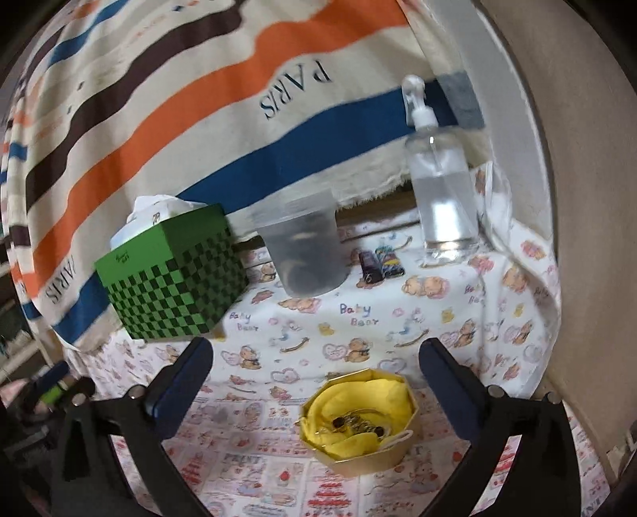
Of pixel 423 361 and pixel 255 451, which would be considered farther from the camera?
pixel 255 451

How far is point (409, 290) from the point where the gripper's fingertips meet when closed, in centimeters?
13.1

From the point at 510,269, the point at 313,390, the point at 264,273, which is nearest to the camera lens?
the point at 510,269

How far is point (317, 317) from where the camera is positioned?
246 millimetres

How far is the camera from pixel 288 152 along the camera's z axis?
288mm

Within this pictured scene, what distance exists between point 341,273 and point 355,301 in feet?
0.15

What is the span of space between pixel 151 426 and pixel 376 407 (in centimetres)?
24.5

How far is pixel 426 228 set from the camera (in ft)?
0.85

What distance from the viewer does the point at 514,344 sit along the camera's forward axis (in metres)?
0.23

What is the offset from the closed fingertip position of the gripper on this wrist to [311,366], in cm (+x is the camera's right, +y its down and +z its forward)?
(-0.8, 8.0, 14.5)

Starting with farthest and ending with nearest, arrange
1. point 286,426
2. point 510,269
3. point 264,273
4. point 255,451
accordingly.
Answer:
point 264,273 → point 286,426 → point 255,451 → point 510,269

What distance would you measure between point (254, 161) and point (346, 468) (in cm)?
36.5

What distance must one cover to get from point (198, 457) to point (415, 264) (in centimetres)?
36.3

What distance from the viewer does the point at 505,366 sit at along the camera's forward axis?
244mm

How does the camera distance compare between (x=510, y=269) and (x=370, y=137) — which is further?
(x=370, y=137)

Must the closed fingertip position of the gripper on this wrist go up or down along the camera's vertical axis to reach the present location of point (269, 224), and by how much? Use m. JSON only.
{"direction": "up", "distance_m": 0.080}

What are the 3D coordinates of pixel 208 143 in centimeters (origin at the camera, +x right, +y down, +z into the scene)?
(-14.8, -17.0, 27.6)

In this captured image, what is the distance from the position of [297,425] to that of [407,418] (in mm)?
133

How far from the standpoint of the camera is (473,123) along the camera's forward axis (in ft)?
0.59

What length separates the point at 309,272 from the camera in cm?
25.6

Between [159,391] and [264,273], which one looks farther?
[264,273]

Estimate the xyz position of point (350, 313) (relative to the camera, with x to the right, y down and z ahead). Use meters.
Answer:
(0.033, 0.044, 0.237)

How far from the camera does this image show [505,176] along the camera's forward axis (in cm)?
19.4

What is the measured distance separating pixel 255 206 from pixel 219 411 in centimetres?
30.5

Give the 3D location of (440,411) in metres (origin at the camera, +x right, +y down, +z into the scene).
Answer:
(0.139, 0.161, 0.213)

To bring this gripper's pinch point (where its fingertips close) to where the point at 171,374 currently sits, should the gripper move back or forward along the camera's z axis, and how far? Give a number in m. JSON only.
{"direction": "back", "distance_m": 0.059}

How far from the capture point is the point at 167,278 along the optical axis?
227 millimetres
